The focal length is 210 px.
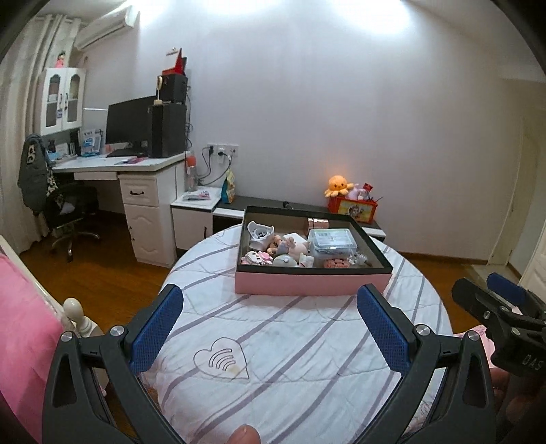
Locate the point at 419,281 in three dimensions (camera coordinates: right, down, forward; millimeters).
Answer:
(350, 131, 379)

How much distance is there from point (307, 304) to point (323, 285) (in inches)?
1.61

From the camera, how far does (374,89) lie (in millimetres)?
1195

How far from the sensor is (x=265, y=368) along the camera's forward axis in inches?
8.34

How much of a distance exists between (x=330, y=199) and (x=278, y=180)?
41.5cm

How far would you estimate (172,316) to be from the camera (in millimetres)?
90

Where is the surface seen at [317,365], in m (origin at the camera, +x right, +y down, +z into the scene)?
(0.063, 0.178, 0.218)

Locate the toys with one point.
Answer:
(273,251)

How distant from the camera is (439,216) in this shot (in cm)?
156.0

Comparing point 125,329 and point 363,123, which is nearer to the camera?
point 125,329

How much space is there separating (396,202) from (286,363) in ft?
5.77

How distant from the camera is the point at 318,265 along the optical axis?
1.311 feet

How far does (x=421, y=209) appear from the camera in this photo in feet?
5.11

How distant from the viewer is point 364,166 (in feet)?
4.82

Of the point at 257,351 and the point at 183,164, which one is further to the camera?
the point at 183,164

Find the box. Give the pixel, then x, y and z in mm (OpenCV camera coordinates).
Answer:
(312, 283), at (73, 95, 327)

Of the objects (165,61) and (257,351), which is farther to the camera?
(165,61)

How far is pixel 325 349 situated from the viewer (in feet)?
0.79

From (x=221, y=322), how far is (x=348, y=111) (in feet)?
5.11
